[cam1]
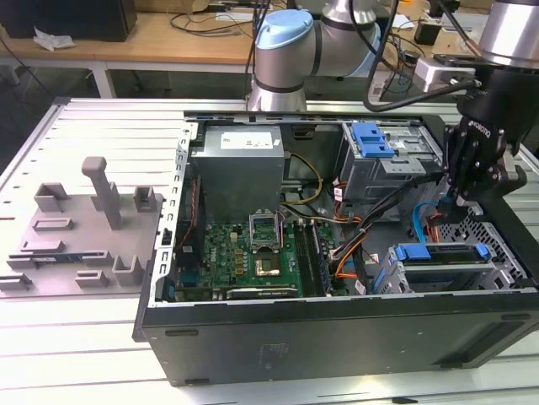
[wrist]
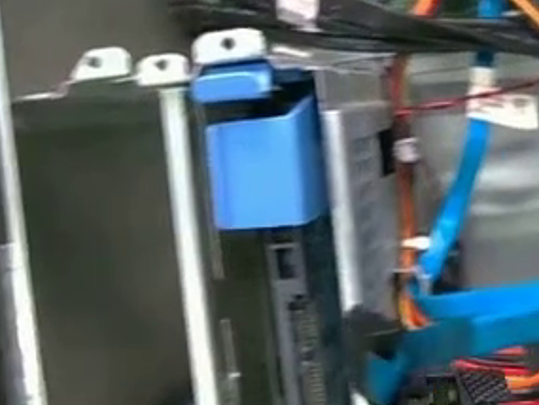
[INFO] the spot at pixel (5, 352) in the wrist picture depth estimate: 20.1 centimetres
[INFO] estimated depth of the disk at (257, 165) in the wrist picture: 18.4 centimetres
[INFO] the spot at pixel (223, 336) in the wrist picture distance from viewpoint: 19.9 centimetres
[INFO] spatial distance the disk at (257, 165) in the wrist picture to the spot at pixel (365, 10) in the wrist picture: 8.5 centimetres
